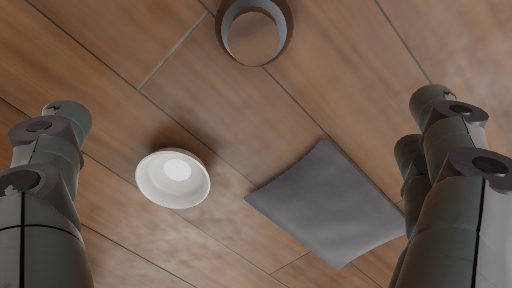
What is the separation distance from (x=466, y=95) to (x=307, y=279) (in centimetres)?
37.2

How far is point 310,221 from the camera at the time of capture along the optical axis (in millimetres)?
420

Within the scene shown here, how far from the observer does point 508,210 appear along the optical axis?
6.1 centimetres

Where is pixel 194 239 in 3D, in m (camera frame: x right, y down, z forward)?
(-0.095, 0.148, 0.464)

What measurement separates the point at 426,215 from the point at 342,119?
0.30 meters

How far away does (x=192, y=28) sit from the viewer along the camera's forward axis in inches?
11.65

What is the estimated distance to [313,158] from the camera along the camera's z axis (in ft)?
1.21

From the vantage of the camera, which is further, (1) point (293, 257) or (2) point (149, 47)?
(1) point (293, 257)

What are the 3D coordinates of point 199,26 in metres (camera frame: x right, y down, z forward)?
(-0.056, -0.116, 0.295)

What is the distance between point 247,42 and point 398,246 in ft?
1.32

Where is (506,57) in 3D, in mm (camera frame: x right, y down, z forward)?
(259, -89, 309)

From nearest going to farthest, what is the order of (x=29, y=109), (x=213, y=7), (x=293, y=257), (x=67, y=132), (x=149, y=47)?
(x=67, y=132)
(x=213, y=7)
(x=149, y=47)
(x=29, y=109)
(x=293, y=257)

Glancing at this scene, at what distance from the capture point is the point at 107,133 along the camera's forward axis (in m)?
0.36

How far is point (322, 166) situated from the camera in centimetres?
37.3

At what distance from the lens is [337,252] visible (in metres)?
0.46

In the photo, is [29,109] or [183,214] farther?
[183,214]

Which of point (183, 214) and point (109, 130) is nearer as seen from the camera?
point (109, 130)

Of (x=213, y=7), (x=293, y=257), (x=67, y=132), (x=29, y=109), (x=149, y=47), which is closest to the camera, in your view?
(x=67, y=132)

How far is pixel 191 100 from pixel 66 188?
0.26 m

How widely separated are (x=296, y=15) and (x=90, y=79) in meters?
0.23

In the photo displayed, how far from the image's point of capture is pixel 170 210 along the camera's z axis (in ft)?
1.41

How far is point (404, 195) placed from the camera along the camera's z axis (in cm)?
10.8

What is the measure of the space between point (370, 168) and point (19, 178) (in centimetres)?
37.5
